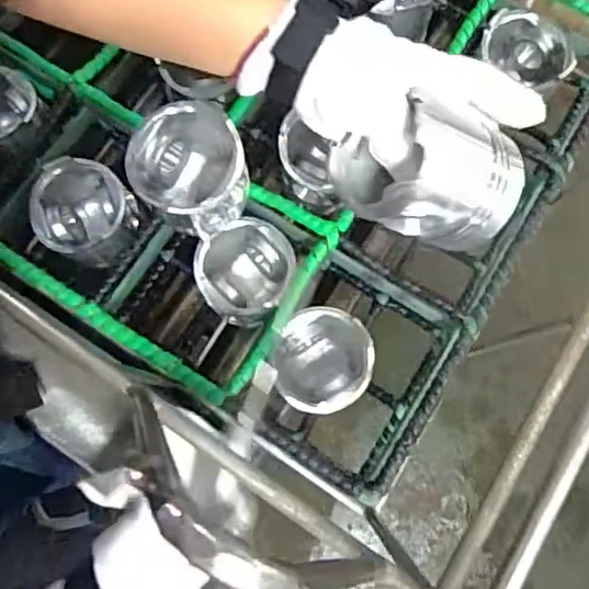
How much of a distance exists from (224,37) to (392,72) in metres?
0.101

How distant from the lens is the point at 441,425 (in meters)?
1.271

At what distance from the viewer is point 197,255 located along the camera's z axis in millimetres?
504

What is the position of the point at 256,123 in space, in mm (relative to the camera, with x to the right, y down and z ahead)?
(-39, -174, 605)

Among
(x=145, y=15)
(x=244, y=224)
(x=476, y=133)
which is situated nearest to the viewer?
(x=145, y=15)

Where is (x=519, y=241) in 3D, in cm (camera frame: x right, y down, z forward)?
(18.1, -4.5, 49.8)

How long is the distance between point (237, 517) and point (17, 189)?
0.392 metres

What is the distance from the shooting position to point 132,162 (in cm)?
43.3

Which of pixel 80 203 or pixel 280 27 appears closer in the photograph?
pixel 280 27

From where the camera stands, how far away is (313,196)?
0.560 meters

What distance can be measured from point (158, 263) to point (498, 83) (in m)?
0.350

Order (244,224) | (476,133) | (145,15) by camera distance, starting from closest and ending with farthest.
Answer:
1. (145,15)
2. (476,133)
3. (244,224)

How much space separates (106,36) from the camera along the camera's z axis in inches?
13.62

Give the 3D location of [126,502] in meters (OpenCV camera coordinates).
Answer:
(-0.101, 0.123, 0.380)

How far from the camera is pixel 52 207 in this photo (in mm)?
528

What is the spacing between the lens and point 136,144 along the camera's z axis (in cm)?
42.9

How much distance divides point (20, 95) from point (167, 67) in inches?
5.58

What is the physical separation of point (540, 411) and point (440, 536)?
3.184 feet

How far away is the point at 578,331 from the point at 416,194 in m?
0.111

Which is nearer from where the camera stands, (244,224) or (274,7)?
(274,7)

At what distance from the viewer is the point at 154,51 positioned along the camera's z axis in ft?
1.167

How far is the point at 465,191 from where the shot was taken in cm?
36.4
